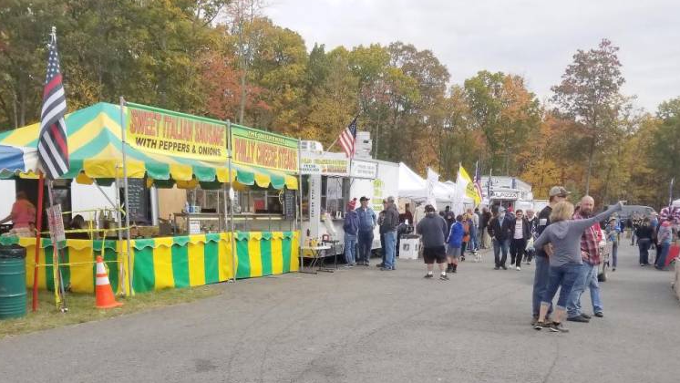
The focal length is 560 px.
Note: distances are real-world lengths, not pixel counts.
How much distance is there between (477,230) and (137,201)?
11.6 metres

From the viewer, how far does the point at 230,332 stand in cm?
704

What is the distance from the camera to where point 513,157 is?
2118 inches

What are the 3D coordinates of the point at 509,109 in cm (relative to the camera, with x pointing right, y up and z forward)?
(1588, 767, 5259)

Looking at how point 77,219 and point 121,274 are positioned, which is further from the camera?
point 77,219

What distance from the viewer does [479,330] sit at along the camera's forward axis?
7.34 metres

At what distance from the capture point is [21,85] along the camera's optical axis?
2273 cm

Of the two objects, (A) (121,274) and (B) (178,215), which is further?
(B) (178,215)

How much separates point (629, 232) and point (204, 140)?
105 ft

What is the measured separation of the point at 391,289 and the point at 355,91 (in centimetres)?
3408

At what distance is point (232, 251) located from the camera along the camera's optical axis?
37.3ft

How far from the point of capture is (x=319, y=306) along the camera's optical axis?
8795 mm

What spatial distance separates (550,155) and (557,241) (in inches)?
1825

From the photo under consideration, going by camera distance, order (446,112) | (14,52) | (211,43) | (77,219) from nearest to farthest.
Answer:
(77,219) → (14,52) → (211,43) → (446,112)

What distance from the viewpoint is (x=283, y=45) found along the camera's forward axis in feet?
128

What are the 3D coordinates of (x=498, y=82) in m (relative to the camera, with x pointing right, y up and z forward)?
(15.37, 10.59, 54.39)

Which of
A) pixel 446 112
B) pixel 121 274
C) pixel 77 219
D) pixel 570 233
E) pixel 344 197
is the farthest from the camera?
pixel 446 112

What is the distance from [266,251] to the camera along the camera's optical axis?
1238 centimetres

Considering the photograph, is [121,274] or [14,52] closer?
[121,274]

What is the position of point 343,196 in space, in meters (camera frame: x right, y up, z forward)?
(0.09, -0.14, 15.49)

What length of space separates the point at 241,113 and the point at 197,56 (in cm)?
344

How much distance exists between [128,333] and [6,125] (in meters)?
27.0

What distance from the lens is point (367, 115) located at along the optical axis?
47.9 metres
